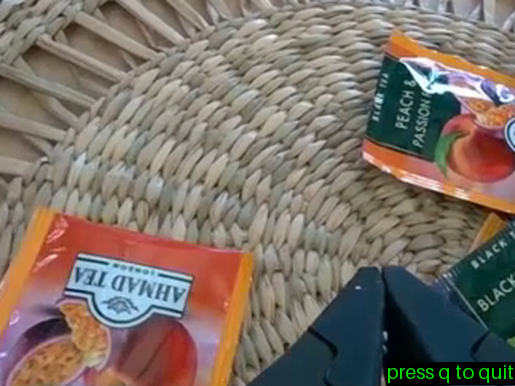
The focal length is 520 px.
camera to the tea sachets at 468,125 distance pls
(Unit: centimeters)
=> 17.2 centimetres
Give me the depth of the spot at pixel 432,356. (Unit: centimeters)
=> 6.5 centimetres
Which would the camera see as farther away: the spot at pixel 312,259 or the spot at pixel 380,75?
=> the spot at pixel 380,75
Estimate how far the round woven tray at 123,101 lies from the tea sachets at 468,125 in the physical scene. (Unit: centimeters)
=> 11.7 centimetres
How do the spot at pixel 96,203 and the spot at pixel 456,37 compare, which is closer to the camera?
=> the spot at pixel 96,203
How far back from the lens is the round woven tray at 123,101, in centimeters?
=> 17.8 centimetres
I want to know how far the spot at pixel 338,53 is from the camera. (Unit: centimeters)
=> 19.4 centimetres
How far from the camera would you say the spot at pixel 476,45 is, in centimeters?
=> 20.0 centimetres
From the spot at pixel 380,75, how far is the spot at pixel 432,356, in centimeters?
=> 13.6 centimetres
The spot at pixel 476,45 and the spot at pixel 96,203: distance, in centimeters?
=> 15.4 centimetres
